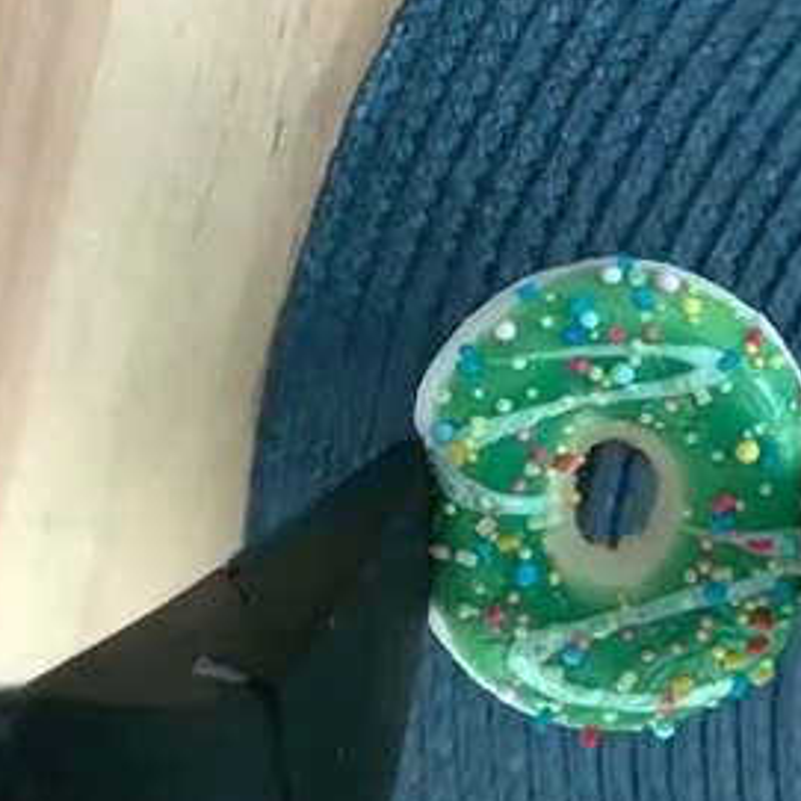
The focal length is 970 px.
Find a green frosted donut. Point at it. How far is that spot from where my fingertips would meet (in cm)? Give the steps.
Where the fingertips would meet: at (634, 493), depth: about 10.9 cm
Green frosted donut: at (622, 634), depth: about 9.8 cm
Ahead = object depth - fingertip depth = 9.8 - 10.9 = -1.1 cm
Right of the fingertips: about -0.2 cm
Down from the fingertips: about 1.3 cm
Distance = sqrt(ahead^2 + right^2 + down^2) = sqrt((-1.1)^2 + (-0.2)^2 + 1.3^2) = 1.7 cm
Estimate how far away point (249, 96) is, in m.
0.129
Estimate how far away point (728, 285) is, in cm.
12.8
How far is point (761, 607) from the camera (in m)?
0.099
